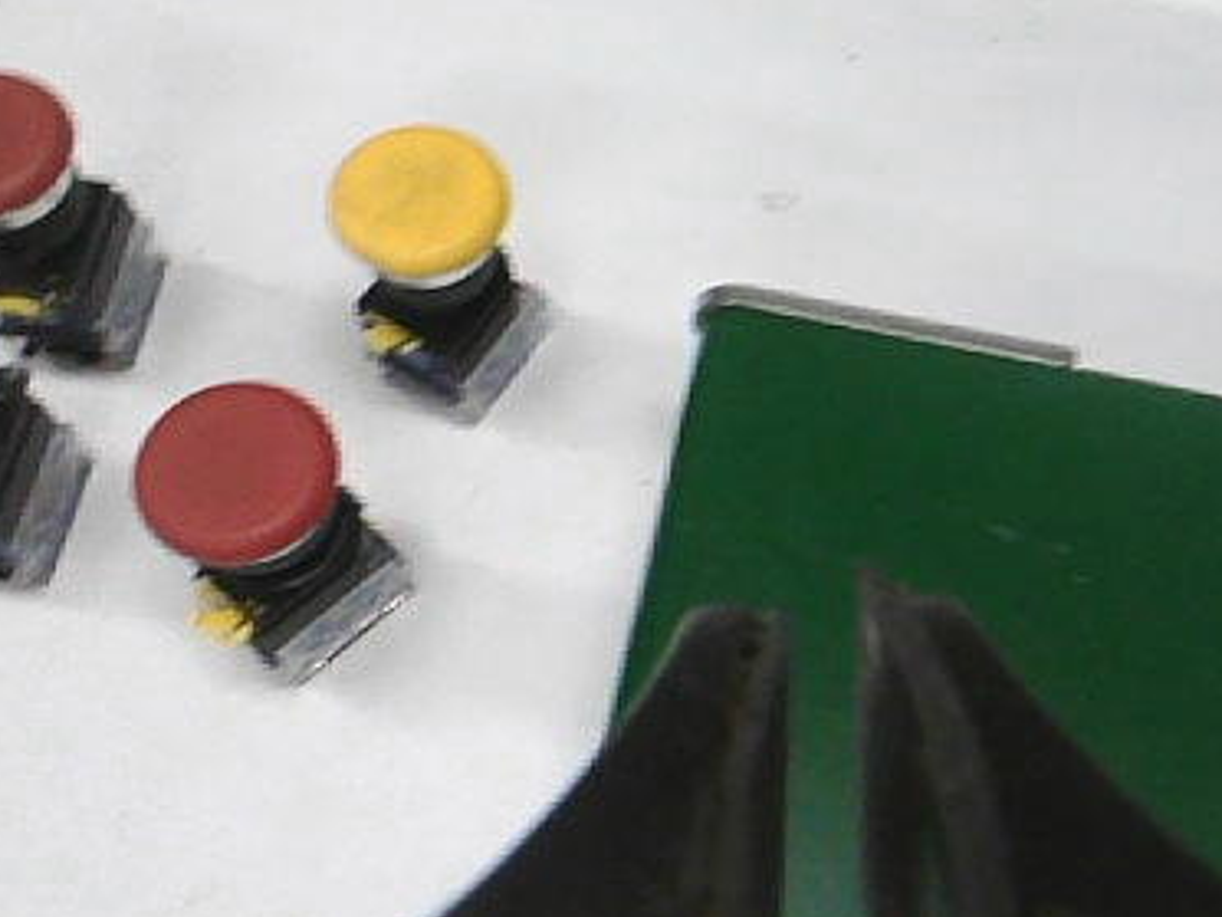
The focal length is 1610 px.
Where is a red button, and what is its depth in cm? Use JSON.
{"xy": [241, 461], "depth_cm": 31.0}
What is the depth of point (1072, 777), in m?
0.092
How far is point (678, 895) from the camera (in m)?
0.077
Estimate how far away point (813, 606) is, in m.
0.310
